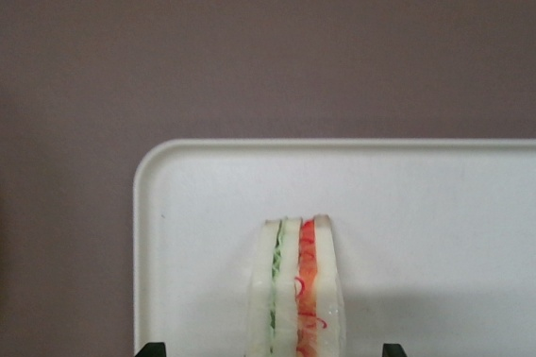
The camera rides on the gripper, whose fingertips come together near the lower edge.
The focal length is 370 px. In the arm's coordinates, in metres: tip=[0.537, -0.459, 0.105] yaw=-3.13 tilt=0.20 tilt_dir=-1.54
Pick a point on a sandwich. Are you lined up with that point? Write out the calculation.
Sandwich: at (295, 331)
Where the gripper would land: (280, 336)
Gap right in the picture ≈ 0.008 m
Gap up in the picture ≈ 0.002 m
Picture right, in the arm's axes = (cos(yaw), sin(yaw)) = (cos(-3.13), sin(-3.13)) = (-1.000, -0.012)
Picture up, in the arm's axes = (-sin(yaw), cos(yaw)) = (0.012, -1.000)
Move = gap right × picture right + gap up × picture up = 0.008 × (-1.000, -0.012) + 0.002 × (0.012, -1.000) = (-0.008, -0.002) m
Goal = tip + move = (0.537, -0.459) + (-0.008, -0.002) = (0.529, -0.461) m
Length of the move = √((-0.008)² + (-0.002)²) = 0.008 m
Lined up (within 0.02 m)? 0.008 < 0.02, so yes
